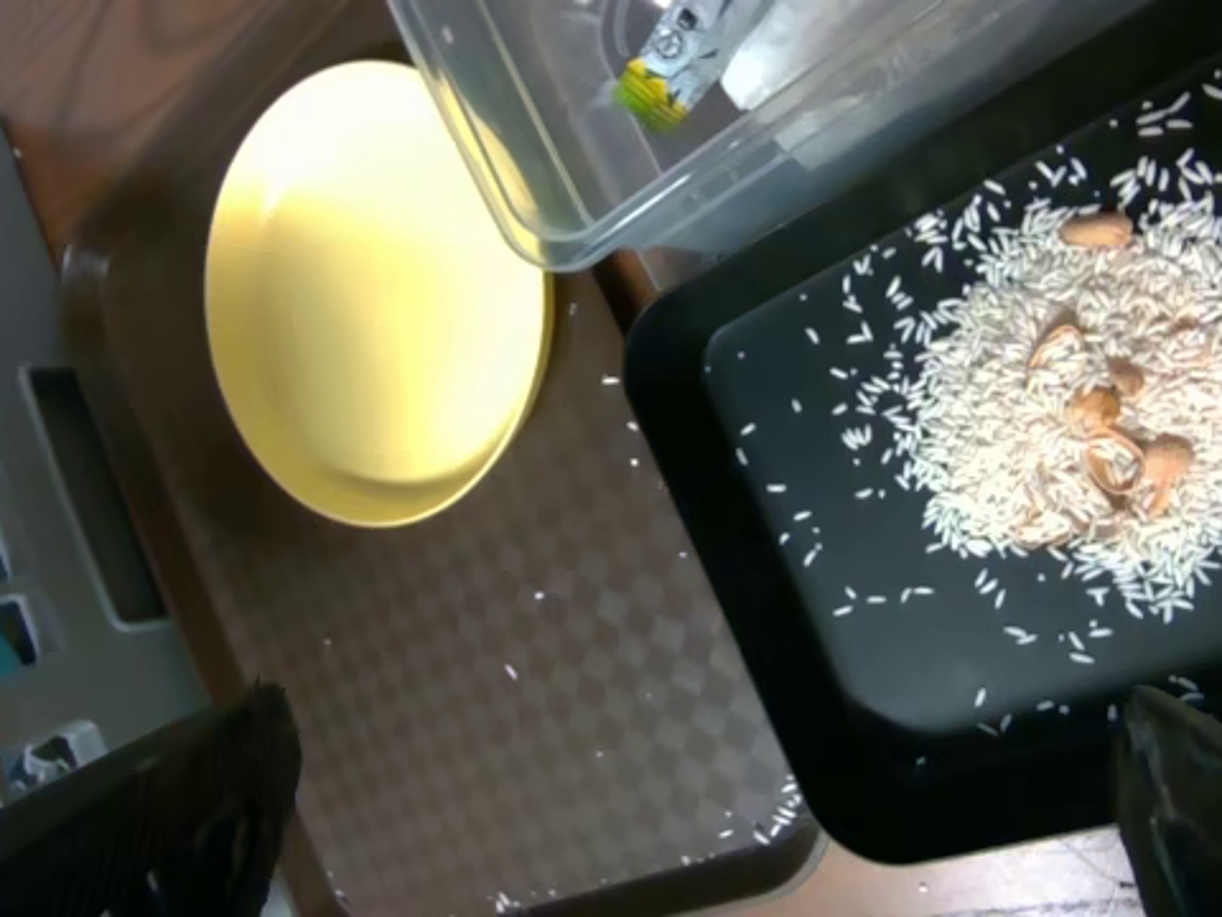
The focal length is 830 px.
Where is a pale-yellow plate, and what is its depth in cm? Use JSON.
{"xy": [380, 319], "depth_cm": 35.1}
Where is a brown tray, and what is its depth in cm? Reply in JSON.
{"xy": [543, 790], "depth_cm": 34.4}
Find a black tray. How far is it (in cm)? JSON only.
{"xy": [930, 790], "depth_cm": 26.9}
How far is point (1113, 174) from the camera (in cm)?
23.2
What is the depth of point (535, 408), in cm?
32.4
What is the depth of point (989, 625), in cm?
26.0
